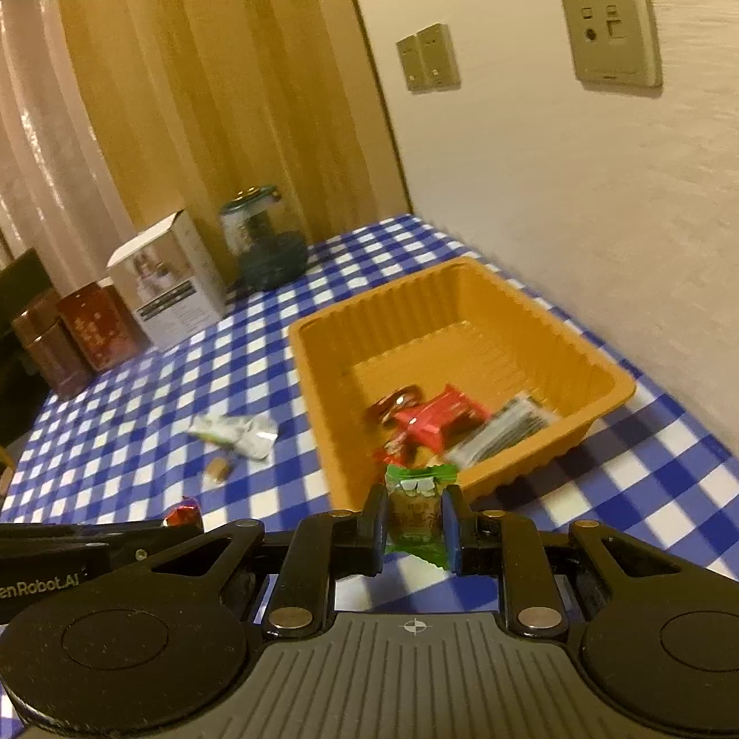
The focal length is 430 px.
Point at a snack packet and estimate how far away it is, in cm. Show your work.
Position in the image: (414, 491)
Edges: (420, 468), (420, 557)
Size in the image = 557 - 468 = 89 px
Actual size ≈ 3.2 cm
Depth = focal length · actual size / size in the image = 430 · 3.2 / 89 = 15.5 cm
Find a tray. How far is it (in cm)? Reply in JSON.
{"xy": [451, 322], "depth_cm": 46.5}
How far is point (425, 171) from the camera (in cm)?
63.6
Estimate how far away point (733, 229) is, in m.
0.194
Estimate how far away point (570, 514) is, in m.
0.270
